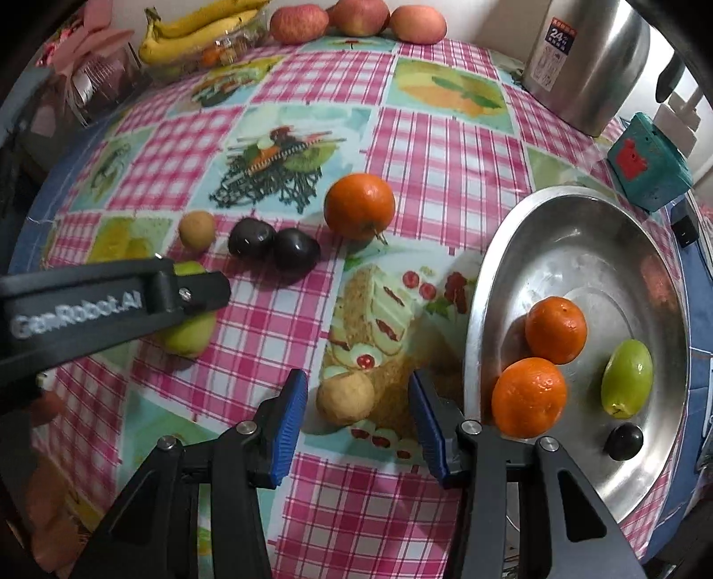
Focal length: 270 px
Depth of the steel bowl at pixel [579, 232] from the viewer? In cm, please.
Around 14 cm

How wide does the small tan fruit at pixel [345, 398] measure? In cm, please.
Around 3 cm

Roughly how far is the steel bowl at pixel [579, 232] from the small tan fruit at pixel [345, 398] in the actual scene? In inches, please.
Around 7 in

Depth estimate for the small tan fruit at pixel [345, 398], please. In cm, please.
Around 11 cm

